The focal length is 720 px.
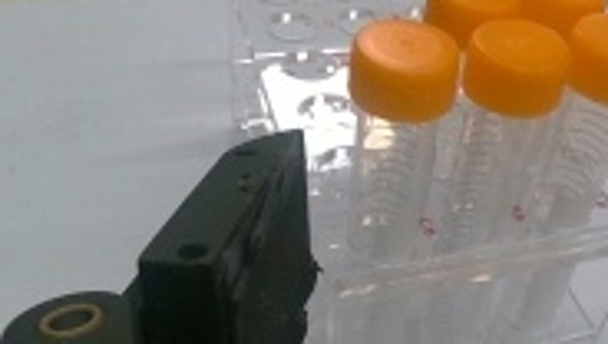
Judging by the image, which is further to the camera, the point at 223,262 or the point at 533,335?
the point at 533,335

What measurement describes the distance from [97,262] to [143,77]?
11.0 cm

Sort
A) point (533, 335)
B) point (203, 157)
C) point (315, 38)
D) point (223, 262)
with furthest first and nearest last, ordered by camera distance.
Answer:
point (203, 157), point (315, 38), point (533, 335), point (223, 262)

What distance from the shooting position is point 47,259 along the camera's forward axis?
0.841 ft

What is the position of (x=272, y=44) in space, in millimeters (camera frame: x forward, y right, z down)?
(234, -9, -40)

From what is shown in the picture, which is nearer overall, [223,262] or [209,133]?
[223,262]

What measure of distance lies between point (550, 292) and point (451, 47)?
3.03 inches

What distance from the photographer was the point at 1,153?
29.7 cm

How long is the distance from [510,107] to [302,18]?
0.406 feet

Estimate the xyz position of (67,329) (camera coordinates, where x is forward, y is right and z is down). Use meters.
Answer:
(0.072, -0.022, 0.015)

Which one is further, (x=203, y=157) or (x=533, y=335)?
(x=203, y=157)

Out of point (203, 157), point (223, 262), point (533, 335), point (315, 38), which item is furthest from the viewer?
point (203, 157)

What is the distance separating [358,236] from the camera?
162mm

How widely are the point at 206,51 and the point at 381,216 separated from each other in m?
0.22

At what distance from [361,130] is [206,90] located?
19.7cm

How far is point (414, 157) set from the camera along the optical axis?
0.15 metres

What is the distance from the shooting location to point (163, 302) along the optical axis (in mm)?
74

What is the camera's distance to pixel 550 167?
0.526 ft

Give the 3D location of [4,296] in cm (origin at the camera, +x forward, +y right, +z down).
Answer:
(24.4, -9.2, 3.9)

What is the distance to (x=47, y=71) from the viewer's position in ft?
1.11

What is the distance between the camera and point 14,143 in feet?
0.99

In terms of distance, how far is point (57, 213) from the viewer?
0.27 meters
